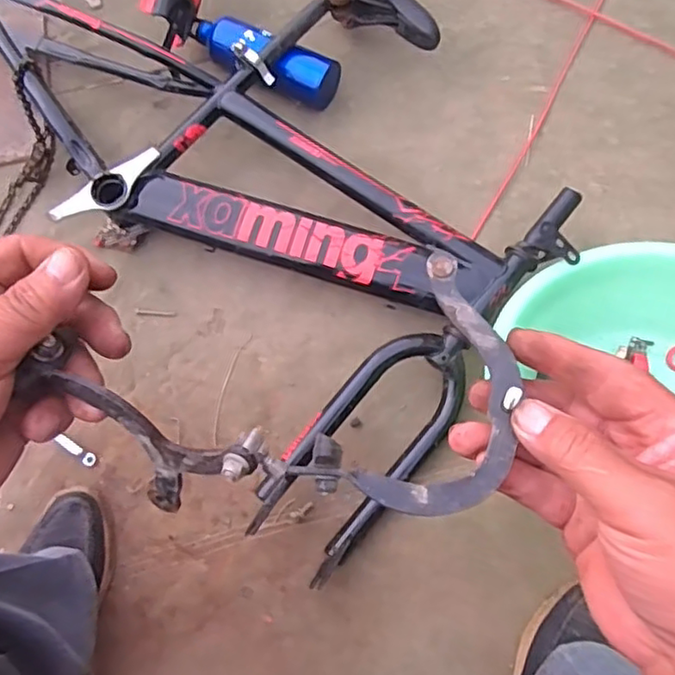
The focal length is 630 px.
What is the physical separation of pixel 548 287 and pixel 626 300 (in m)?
0.103

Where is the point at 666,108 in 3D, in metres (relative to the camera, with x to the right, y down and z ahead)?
(0.461, -0.322, 0.881)

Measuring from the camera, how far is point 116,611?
0.709 meters

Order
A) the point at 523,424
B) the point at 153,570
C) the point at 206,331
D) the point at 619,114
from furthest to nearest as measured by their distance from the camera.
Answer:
the point at 619,114
the point at 206,331
the point at 153,570
the point at 523,424

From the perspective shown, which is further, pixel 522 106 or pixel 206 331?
pixel 522 106

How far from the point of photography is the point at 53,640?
550 mm

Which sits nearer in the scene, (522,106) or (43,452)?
(43,452)

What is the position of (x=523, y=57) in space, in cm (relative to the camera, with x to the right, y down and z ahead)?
(27.4, -41.3, 91.8)

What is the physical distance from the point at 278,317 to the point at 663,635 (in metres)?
0.627

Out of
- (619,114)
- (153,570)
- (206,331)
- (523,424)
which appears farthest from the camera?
(619,114)

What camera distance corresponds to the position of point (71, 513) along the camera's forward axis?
0.714m

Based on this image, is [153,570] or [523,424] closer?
[523,424]

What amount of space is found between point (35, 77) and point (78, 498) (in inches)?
21.01

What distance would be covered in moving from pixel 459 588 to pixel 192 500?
32.1cm

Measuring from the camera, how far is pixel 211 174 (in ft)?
2.918

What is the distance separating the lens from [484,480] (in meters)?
0.269

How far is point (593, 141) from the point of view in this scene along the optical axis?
0.877 metres

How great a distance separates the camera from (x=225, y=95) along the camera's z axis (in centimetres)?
81.1

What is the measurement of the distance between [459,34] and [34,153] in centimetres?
63.8

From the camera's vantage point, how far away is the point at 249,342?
2.643 ft

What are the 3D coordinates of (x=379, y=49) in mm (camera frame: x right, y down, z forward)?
(62, -431, 927)

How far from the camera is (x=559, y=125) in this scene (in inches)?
35.14

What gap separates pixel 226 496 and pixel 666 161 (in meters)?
0.734
